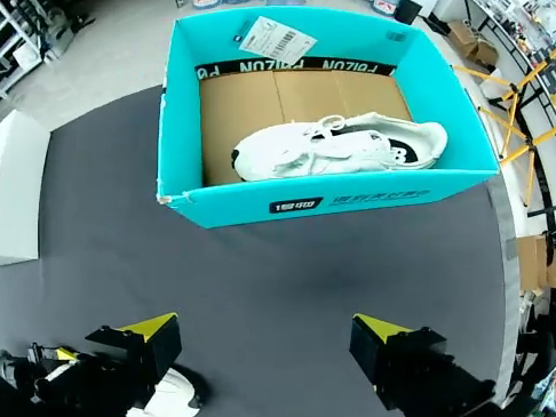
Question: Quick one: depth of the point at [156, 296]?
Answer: 30.6 centimeters

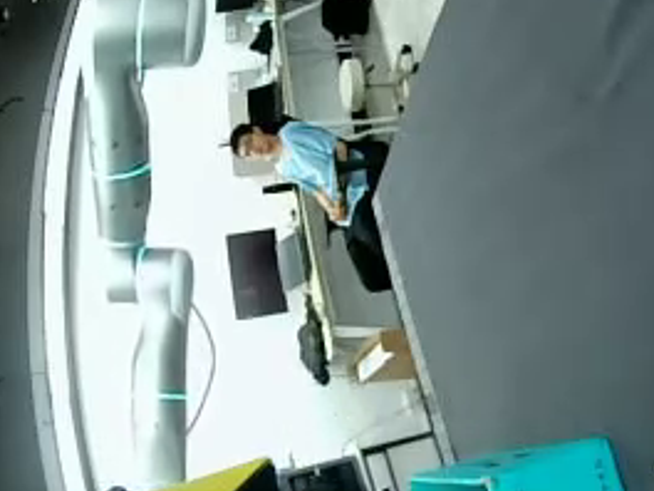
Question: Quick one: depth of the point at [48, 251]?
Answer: 320.1 centimeters

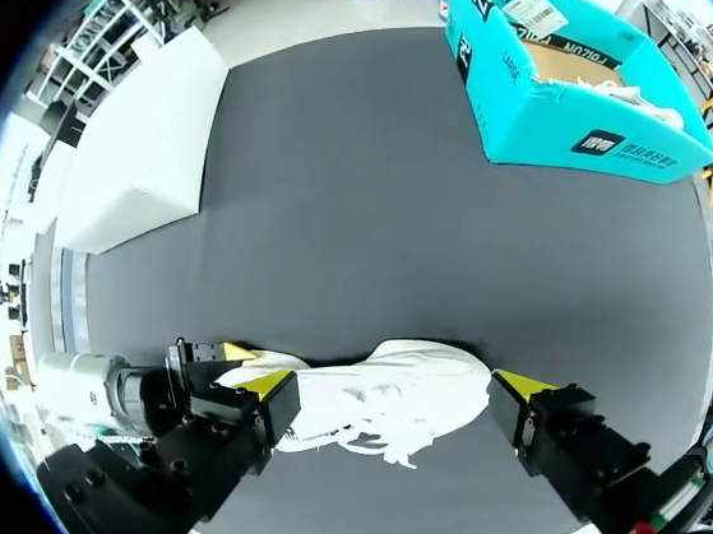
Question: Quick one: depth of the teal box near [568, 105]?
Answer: 14.3 centimeters

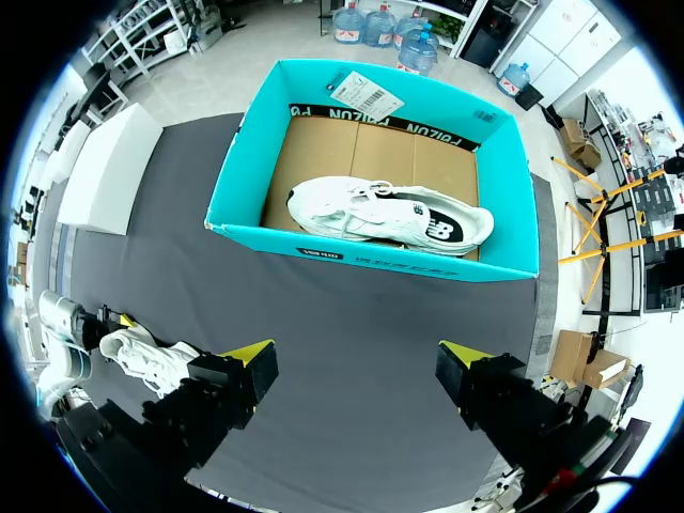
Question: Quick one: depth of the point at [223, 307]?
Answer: 33.1 centimeters

